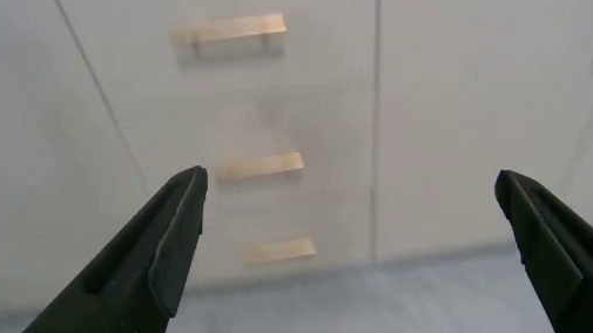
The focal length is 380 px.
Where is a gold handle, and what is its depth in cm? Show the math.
Pixel: (240, 168)
Edge pixels: (217, 172), (302, 161)
Size in pixels = sqrt((302 - 217)^2 + (172 - 161)^2) = 86 px
True size ≈ 14.9 cm
Distance from the camera = focal length * true size / size in pixels = 380 * 14.9 / 86 = 65.8 cm
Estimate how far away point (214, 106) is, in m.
0.579
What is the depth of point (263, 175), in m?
0.683
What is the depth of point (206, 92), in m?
0.563
